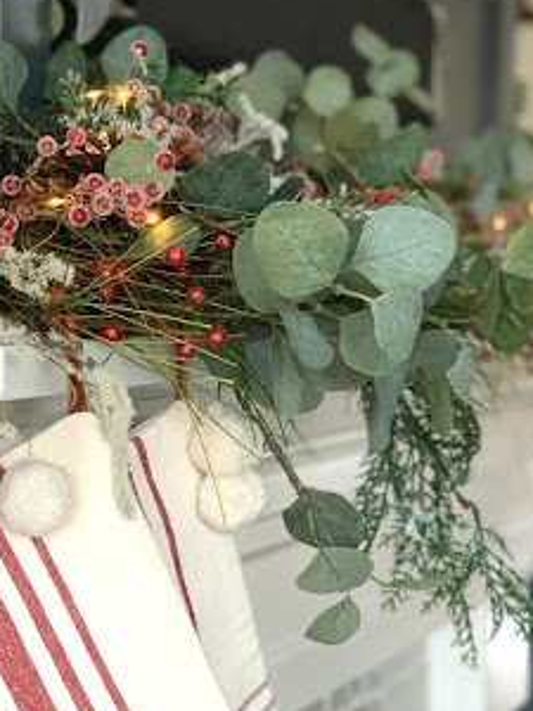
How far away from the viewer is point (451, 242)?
1034 millimetres

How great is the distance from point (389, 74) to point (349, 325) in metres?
0.87

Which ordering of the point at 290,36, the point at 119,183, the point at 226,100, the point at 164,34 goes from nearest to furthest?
the point at 119,183 → the point at 226,100 → the point at 164,34 → the point at 290,36

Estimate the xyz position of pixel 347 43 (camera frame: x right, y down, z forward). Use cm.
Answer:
(9, -35, 215)

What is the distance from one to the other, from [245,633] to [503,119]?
1.72 meters

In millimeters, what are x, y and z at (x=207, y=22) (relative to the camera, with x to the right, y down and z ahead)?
(-55, -306, 1769)

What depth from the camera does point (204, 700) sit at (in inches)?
42.2

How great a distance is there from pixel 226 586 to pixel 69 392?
17cm

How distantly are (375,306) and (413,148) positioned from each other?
1.58 ft

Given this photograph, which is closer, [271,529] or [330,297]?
[330,297]

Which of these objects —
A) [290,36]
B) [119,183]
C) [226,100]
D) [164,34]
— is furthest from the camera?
[290,36]

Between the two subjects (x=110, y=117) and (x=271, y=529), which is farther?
(x=271, y=529)

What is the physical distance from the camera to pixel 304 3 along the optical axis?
2.02 m

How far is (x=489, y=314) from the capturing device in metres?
1.23

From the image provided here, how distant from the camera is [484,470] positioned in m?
2.10

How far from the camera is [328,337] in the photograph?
108 centimetres

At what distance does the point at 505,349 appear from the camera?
1.26 meters

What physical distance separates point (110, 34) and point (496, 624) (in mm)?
570

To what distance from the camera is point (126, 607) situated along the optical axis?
106cm

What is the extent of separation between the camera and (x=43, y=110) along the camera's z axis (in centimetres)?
141

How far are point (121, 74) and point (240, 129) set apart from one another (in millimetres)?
109

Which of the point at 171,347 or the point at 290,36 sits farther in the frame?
the point at 290,36

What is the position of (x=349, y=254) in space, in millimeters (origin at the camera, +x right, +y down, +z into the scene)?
(46, -55, 1046)
